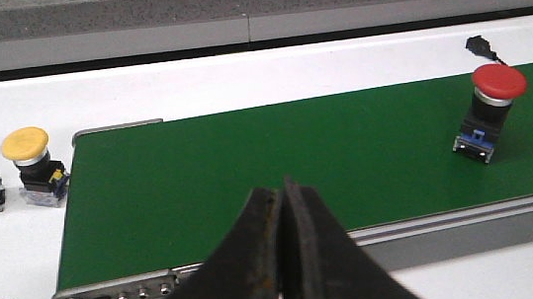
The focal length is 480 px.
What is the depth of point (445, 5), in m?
0.648
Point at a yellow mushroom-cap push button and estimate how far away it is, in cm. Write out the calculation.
Pixel: (44, 177)
Edges: (18, 129), (56, 205)
Apparent size = √((56 - 18)² + (205 - 129)²) = 85 px
Physical size ≈ 8.0 cm
Distance = focal length · physical size / apparent size = 480 · 8.0 / 85 = 45.2 cm
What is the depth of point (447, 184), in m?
0.383
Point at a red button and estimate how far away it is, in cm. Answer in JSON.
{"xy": [499, 81], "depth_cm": 36.0}
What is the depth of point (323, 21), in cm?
63.3
